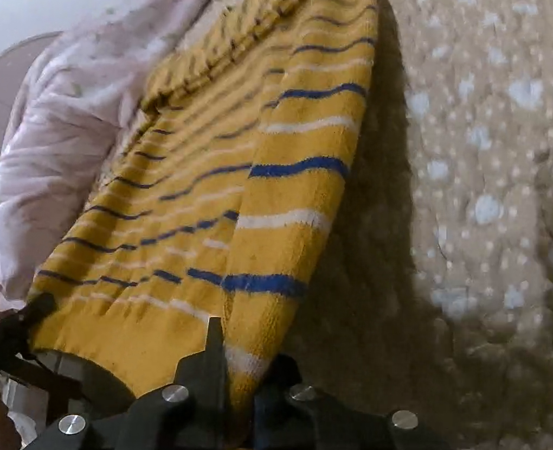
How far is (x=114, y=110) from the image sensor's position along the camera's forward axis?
2.187 feet

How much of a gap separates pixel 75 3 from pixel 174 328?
7.415ft

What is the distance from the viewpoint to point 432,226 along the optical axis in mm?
126

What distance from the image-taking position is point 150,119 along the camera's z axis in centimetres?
42.1

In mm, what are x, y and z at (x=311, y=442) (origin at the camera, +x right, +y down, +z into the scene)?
(9, 49, 64)

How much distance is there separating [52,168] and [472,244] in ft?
2.540

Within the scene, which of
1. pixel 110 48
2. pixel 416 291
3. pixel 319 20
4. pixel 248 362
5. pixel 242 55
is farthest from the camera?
pixel 110 48

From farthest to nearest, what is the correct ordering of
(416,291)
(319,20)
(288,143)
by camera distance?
1. (319,20)
2. (288,143)
3. (416,291)

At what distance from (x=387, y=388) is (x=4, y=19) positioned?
2222 millimetres

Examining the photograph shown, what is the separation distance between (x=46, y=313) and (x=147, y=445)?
266 millimetres

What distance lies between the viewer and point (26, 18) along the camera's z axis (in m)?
1.236

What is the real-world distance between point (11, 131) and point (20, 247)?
383mm

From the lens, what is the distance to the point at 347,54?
164 mm

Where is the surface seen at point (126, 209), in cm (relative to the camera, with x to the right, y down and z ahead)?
(-15.7, -1.7, 32.6)

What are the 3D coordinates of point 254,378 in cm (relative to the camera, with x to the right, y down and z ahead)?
(-0.6, 4.4, 9.0)

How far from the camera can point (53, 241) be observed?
0.640 m

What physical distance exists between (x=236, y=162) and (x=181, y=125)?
6.87 inches

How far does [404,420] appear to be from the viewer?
6.7cm

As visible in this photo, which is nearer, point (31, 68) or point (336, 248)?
point (336, 248)

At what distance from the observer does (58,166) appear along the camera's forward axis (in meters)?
0.627

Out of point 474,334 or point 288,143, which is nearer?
point 474,334

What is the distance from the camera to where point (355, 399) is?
0.118 m

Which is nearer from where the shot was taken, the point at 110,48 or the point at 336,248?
the point at 336,248
